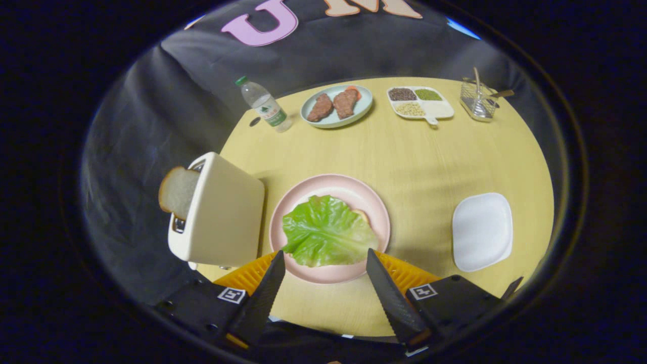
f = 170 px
distance from camera to the spot at pixel [422, 241]?
Approximately 225 millimeters.
Quick one: depth of the pink plate at [349, 192]?
I'd estimate 291 millimeters.
how far apart the spot at pixel [382, 233] and the bread at [361, 214]
It comes to 48 millimeters.
Give me the direct distance from the pink plate at [349, 192] to the spot at pixel [422, 241].
Estimated: 161 millimeters.
Find the depth of the spot at pixel [297, 191].
The camera is 315 millimeters from the spot at pixel [297, 191].
Say the depth of the bread at [361, 214].
The bread at [361, 214] sits about 257 millimeters away.
What's the z-distance of the spot at pixel [308, 247] from the camera?
262 millimeters from the camera.
